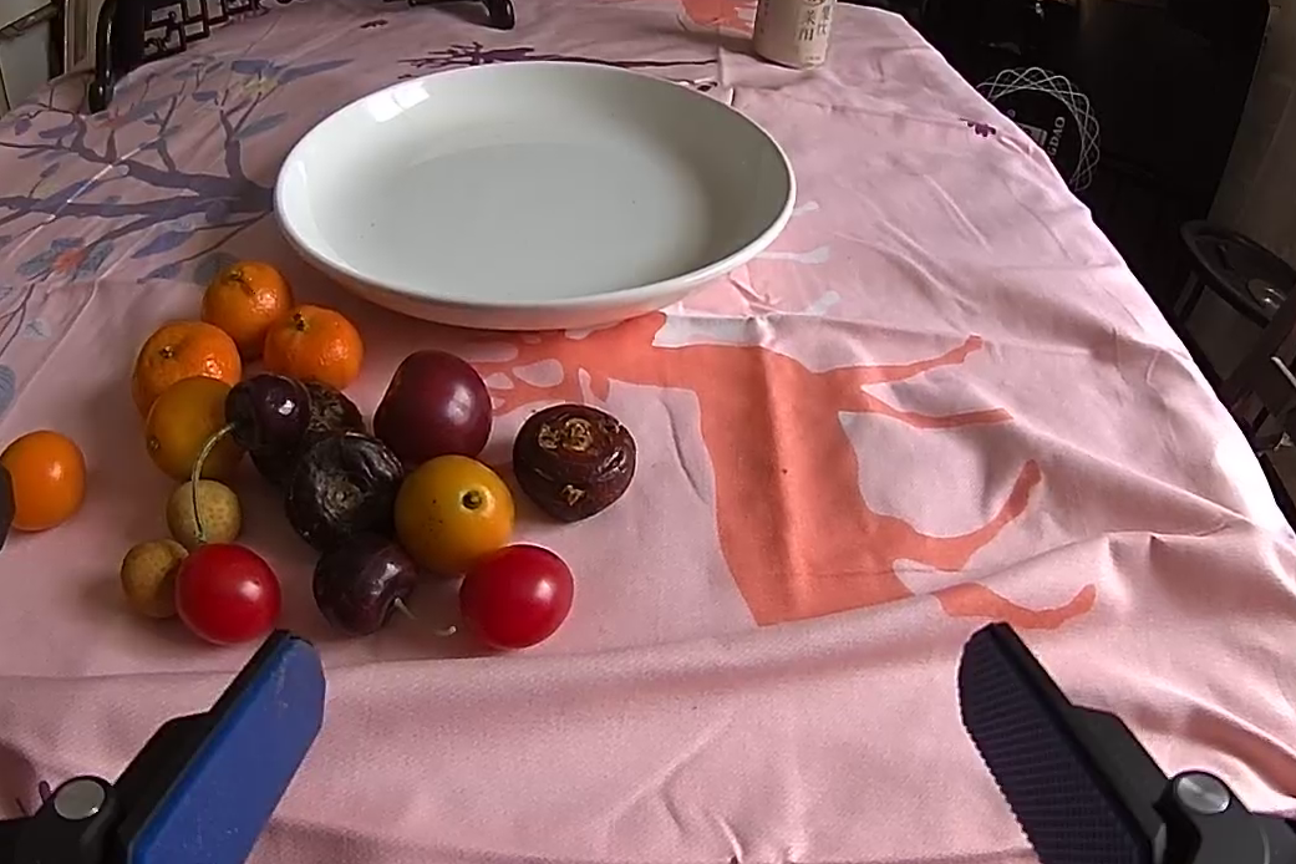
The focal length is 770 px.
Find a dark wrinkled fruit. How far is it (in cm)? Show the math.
Location: (575, 453)
Endpoints: (531, 417), (615, 500)
Size in the image = √((615 − 531)² + (500 − 417)²) = 118 px
True size ≈ 3.9 cm
Distance from the camera = focal length × true size ÷ size in the image = 770 × 3.9 ÷ 118 = 25.4 cm
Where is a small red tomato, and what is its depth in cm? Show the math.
Location: (519, 589)
Endpoints: (474, 630), (561, 560)
Size in the image = √((561 − 474)² + (630 − 560)²) = 112 px
True size ≈ 3.1 cm
Distance from the camera = focal length × true size ÷ size in the image = 770 × 3.1 ÷ 112 = 21.3 cm
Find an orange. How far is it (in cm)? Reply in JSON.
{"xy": [49, 471], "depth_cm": 20.9}
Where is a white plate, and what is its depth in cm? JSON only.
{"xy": [499, 196], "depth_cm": 38.1}
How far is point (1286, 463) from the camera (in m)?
0.689
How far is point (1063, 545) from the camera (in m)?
0.232
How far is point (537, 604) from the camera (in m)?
0.204
